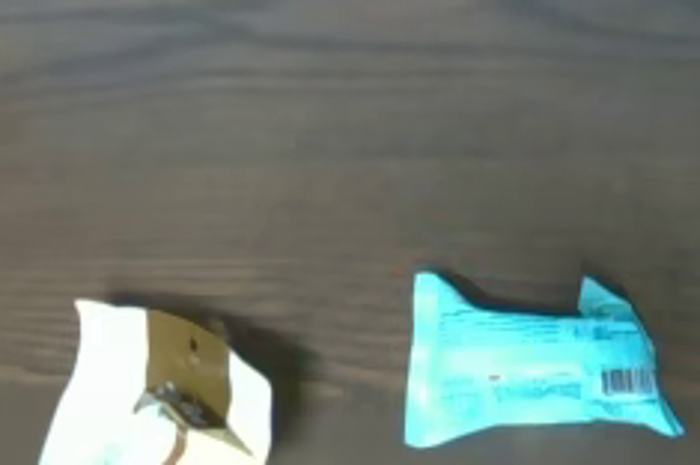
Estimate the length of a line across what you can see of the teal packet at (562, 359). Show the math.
Actual span ~ 11.0 cm
Edge pixels: (412, 359), (653, 359)
Apparent span = 653 - 412 = 241 px
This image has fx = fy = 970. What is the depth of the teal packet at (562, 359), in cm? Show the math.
Distance = focal length * actual span / apparent span = 970 * 11.0 / 241 = 44.3 cm
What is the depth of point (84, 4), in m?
0.685
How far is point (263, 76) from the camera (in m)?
0.607
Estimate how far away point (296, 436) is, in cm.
50.5
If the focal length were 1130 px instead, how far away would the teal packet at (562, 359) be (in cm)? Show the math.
Distance = focal length * actual span / apparent span = 1130 * 11.0 / 241 = 51.6 cm
